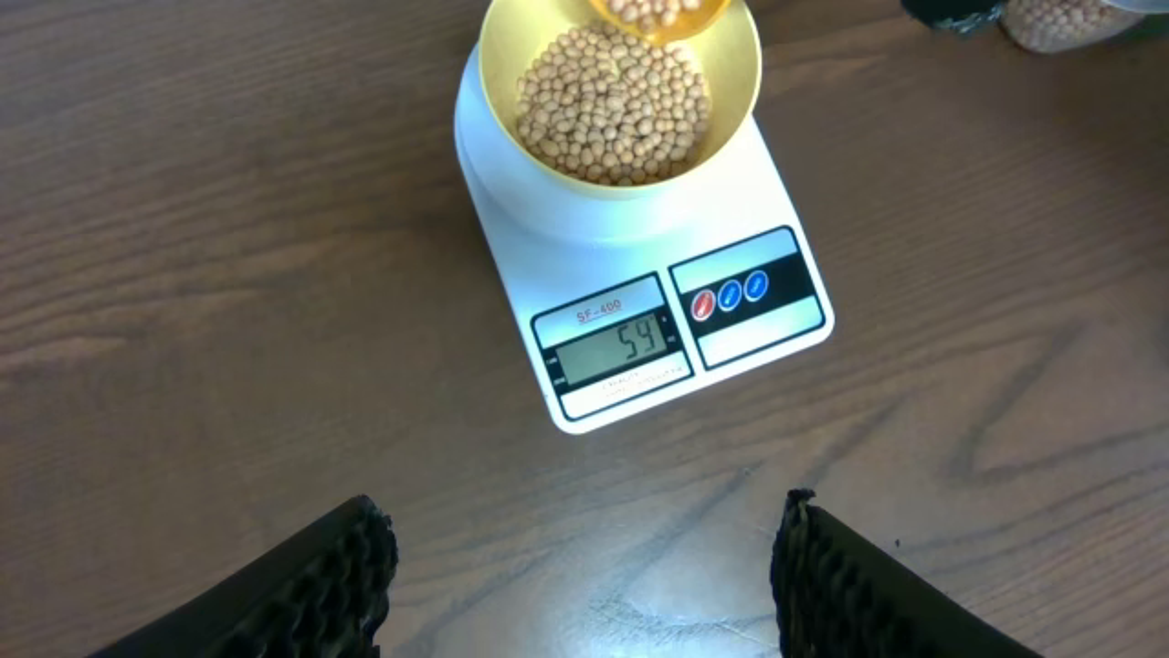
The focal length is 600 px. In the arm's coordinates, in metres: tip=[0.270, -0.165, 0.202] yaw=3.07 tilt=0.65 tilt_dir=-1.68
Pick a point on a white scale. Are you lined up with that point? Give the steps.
White scale: pixel (663, 284)
Where the gripper would land if it went straight down: (576, 477)
Error right in the image ≈ 0.042 m
Error up in the image ≈ 0.094 m
Image right, in the arm's axes = (cos(yaw), sin(yaw)) = (cos(3.07), sin(3.07)) = (-0.997, 0.072)
Image up, in the arm's axes = (-sin(yaw), cos(yaw)) = (-0.072, -0.997)
Move = error right × image right + error up × image up = 0.042 × (-0.997, 0.072) + 0.094 × (-0.072, -0.997) = (-0.049, -0.091) m
New position = tip + move = (0.270, -0.165) + (-0.049, -0.091) = (0.221, -0.256) m
Distance to move = √((-0.049)² + (-0.091)²) = 0.103 m
Lined up (within 0.02 m)? 0.103 ≥ 0.02, so no
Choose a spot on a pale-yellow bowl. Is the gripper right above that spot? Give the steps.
Pale-yellow bowl: pixel (727, 70)
Where the gripper would land if it went straight down: (576, 477)
Error right in the image ≈ 0.066 m
Error up in the image ≈ 0.183 m
Image right, in the arm's axes = (cos(yaw), sin(yaw)) = (cos(3.07), sin(3.07)) = (-0.997, 0.072)
Image up, in the arm's axes = (-sin(yaw), cos(yaw)) = (-0.072, -0.997)
Move = error right × image right + error up × image up = 0.066 × (-0.997, 0.072) + 0.183 × (-0.072, -0.997) = (-0.079, -0.178) m
New position = tip + move = (0.270, -0.165) + (-0.079, -0.178) = (0.191, -0.343) m
Distance to move = √((-0.079)² + (-0.178)²) = 0.195 m
Lined up (within 0.02 m)? 0.195 ≥ 0.02, so no
